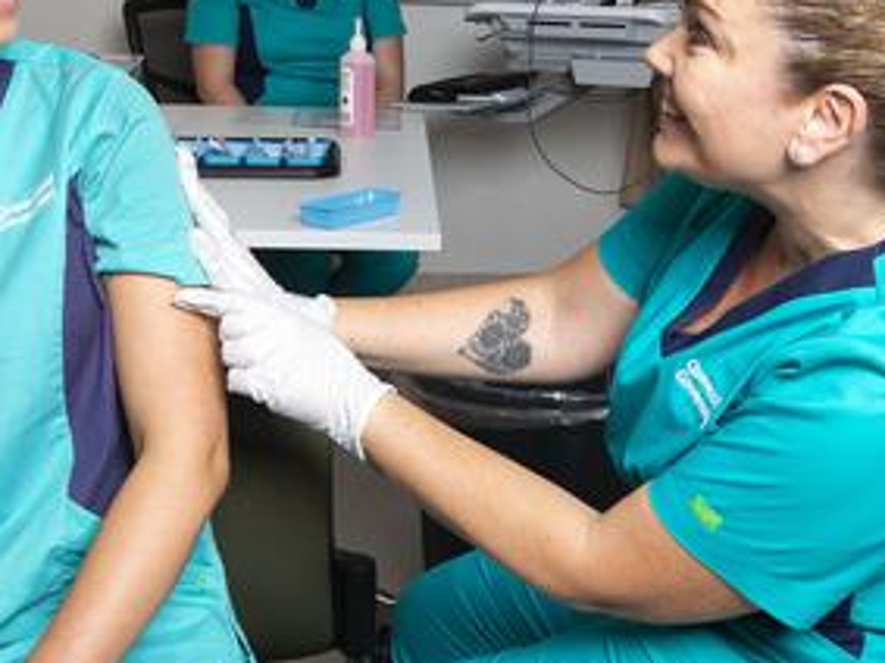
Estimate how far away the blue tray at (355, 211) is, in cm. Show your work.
Opposite edges: (297, 217), (401, 201)
Physical span ~ 14.6 cm
Apparent span = sqrt((401 - 297)**2 + (217 - 201)**2) = 105 px
Focal length ~ 1210 px
Distance from the camera = focal length * physical span / apparent span = 1210 * 14.6 / 105 = 168.2 cm
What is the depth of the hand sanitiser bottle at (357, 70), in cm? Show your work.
Opposite edges: (358, 18), (357, 138)
Physical span ~ 21.9 cm
Apparent span = sqrt((358 - 357)**2 + (138 - 18)**2) = 120 px
Distance from the camera = focal length * physical span / apparent span = 1210 * 21.9 / 120 = 220.8 cm
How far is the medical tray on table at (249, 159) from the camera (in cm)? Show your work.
Opposite edges: (177, 146), (340, 149)
Physical span ~ 26.0 cm
Apparent span = sqrt((340 - 177)**2 + (149 - 146)**2) = 163 px
Distance from the camera = focal length * physical span / apparent span = 1210 * 26.0 / 163 = 193.0 cm
